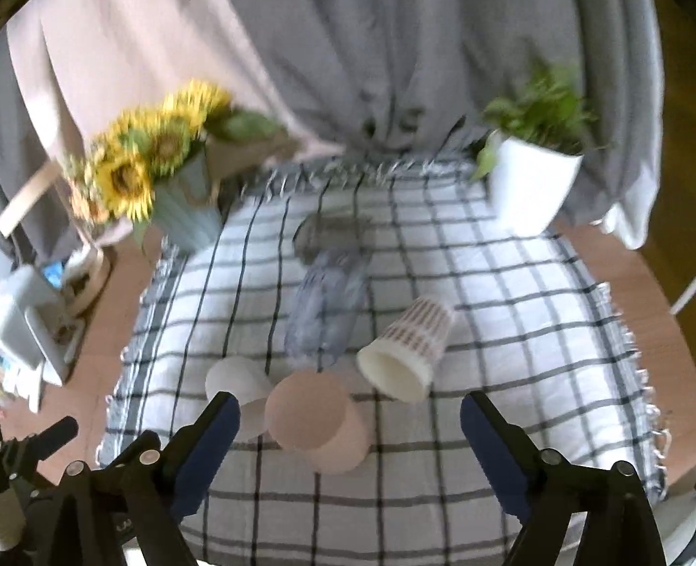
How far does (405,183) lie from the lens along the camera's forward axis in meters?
0.52

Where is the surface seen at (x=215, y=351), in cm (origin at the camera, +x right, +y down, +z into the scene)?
(-16.5, 8.3, 34.1)

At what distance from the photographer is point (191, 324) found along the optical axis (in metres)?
0.37

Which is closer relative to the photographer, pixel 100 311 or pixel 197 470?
pixel 197 470

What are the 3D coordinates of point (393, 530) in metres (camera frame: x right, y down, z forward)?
(0.041, 0.216, 0.195)

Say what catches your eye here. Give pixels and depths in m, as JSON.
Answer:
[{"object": "white cup", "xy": [238, 381], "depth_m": 0.249}, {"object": "checked cloth", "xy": [516, 347], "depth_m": 0.297}]

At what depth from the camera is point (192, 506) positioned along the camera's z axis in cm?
6.1

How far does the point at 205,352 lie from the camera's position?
13.44 inches

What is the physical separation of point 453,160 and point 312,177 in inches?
10.52

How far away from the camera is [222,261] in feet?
1.47

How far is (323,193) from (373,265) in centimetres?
20.5

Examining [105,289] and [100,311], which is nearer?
[100,311]

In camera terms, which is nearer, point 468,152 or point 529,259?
point 529,259

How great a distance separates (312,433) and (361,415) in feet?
0.37

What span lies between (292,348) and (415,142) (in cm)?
42.5

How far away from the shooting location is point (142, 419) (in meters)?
0.29

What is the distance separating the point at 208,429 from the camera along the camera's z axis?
0.270 ft

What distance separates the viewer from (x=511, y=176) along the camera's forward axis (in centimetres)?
35.6
